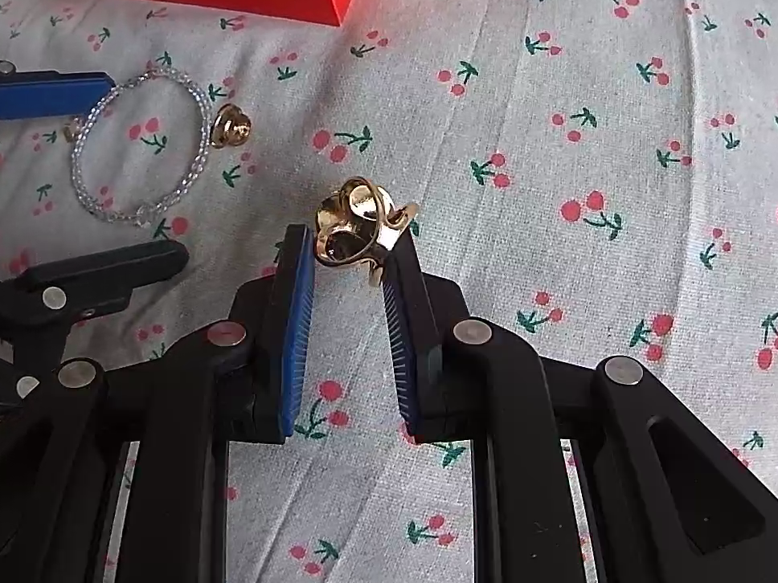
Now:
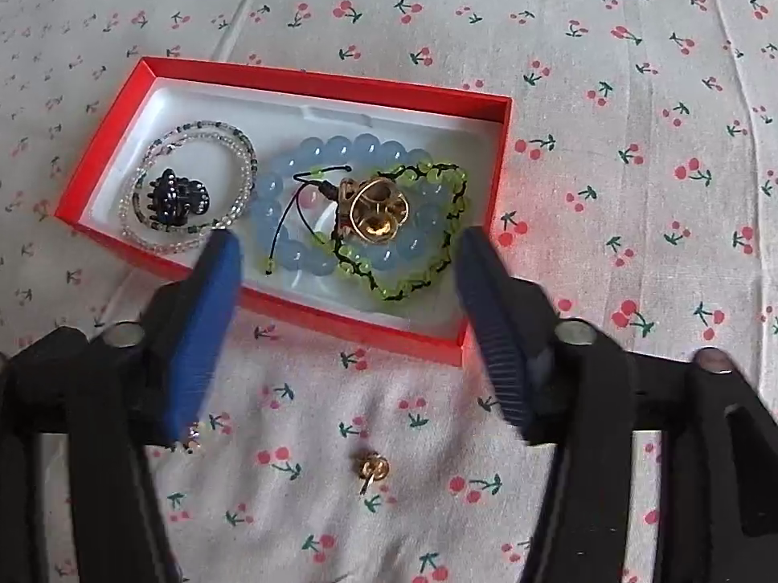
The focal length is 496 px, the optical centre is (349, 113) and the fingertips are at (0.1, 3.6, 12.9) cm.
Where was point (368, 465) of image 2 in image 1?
[230, 127]
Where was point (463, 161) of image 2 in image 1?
out of view
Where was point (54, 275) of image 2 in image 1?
out of view
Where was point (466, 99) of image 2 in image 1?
out of view
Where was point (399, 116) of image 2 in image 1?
out of view
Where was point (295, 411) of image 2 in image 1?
[170, 78]
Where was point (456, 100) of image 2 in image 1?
out of view
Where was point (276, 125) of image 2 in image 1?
out of view
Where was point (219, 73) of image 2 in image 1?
out of view
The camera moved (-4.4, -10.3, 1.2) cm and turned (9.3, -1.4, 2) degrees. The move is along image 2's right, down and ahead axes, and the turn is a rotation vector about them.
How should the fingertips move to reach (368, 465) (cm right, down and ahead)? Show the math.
Same point in image 1: (230, 127)
Lens distortion: too large to triangulate
Depth ≈ 15.6 cm
Right of the camera ≈ 0.7 cm
Down from the camera ≈ 13.6 cm
From the fingertips = (right, down, depth) - fingertips = (0.7, 13.6, 15.6) - (0.1, 3.6, 12.9) = (0.6, 10.0, 2.7) cm
If I closed now, would that point be between the fingertips? no
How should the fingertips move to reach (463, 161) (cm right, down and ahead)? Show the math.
Same point in image 1: out of view, so can't triangulate
Depth ≈ 18.1 cm
Right of the camera = (x - centre x) * depth / focal length = (463 - 349) * 18.1 / 496 = 4.2 cm
Down from the camera = (y - centre y) * depth / focal length = (161 - 113) * 18.1 / 496 = 1.8 cm
From the fingertips = (right, down, depth) - fingertips = (4.2, 1.8, 18.1) - (0.1, 3.6, 12.9) = (4.1, -1.8, 5.2) cm
If I closed now, would that point be between the fingertips? no
